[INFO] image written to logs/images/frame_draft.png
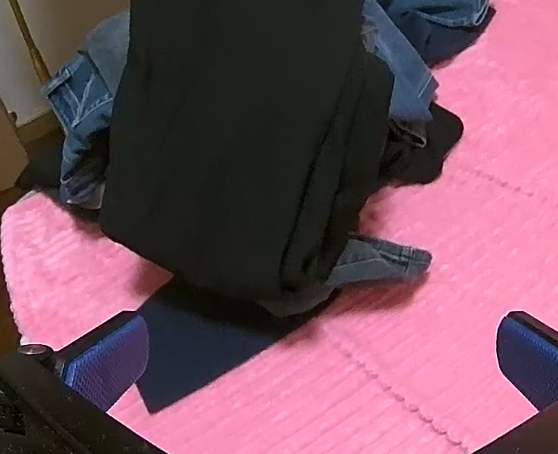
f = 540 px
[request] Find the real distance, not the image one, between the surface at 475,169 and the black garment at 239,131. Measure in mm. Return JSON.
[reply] {"answer_mm": 354}
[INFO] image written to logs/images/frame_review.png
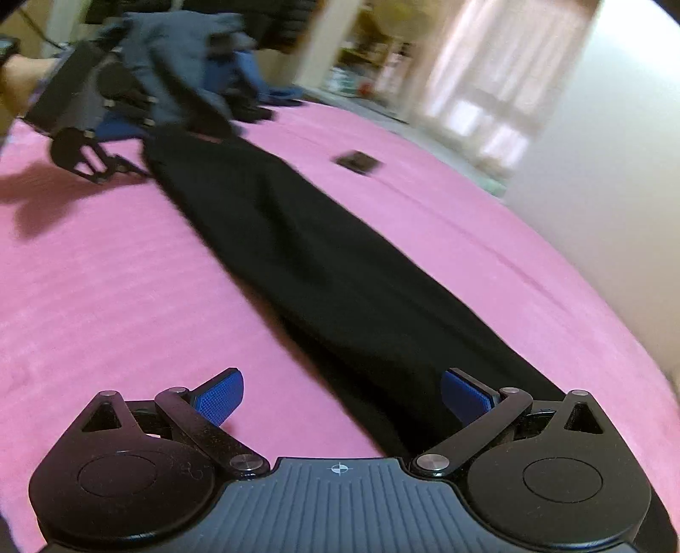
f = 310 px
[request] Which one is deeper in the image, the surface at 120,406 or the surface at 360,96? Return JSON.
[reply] {"answer": "surface at 360,96"}
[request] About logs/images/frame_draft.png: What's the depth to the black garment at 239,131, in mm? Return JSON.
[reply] {"answer_mm": 534}
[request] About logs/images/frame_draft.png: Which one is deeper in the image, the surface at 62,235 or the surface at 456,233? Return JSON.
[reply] {"answer": "surface at 62,235"}
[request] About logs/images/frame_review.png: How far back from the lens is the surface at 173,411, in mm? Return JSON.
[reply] {"answer_mm": 79}
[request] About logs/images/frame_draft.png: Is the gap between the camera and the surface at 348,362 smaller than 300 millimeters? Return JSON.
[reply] {"answer": false}
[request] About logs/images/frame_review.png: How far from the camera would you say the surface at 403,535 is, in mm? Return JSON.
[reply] {"answer_mm": 40}
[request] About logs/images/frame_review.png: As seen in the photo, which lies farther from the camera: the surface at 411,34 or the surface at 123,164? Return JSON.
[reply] {"answer": "surface at 411,34"}
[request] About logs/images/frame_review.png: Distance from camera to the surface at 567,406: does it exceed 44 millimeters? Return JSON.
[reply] {"answer": true}
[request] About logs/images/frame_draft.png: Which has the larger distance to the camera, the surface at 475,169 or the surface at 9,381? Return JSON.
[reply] {"answer": "surface at 475,169"}
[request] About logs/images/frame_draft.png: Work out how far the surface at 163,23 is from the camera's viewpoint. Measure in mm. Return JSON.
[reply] {"answer_mm": 571}
